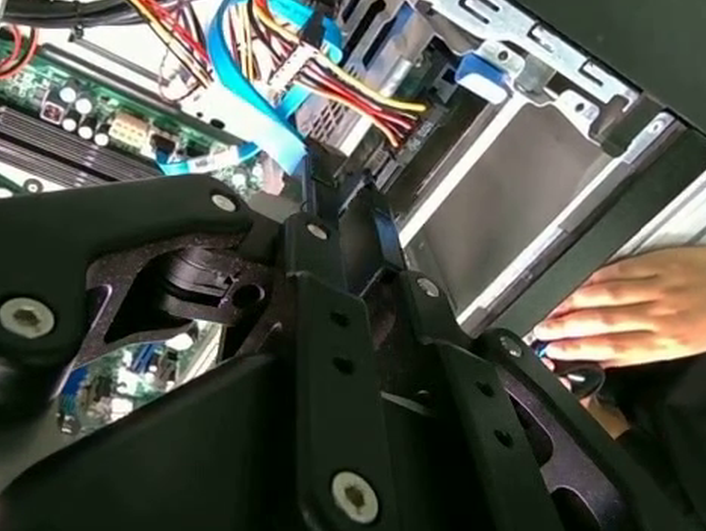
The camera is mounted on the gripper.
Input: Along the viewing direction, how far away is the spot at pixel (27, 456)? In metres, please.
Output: 0.06 m
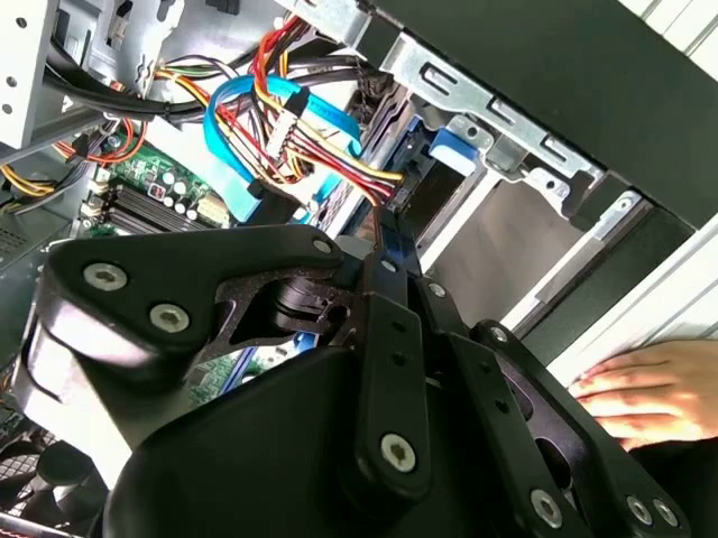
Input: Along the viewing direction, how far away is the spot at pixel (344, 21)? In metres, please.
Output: 0.13 m
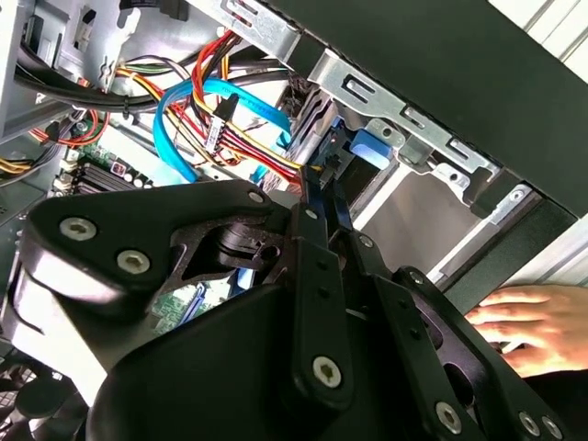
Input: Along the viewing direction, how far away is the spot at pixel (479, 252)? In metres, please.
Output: 0.16 m
